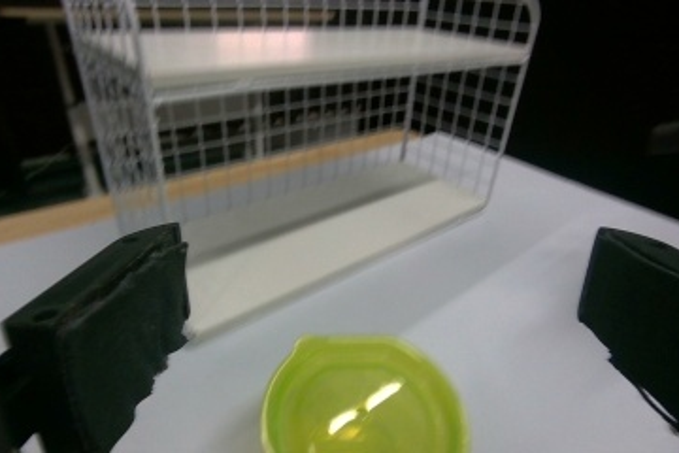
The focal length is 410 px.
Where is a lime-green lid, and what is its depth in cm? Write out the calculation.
Position in the image: (361, 397)
Opposite edges: (268, 394), (453, 394)
Apparent span = 453 − 268 = 185 px
True span ≈ 9.8 cm
Distance from the camera = focal length × true span ÷ apparent span = 410 × 9.8 ÷ 185 = 21.7 cm
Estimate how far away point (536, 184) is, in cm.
62.0
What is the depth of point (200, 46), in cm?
34.0
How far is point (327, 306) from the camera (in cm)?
36.0
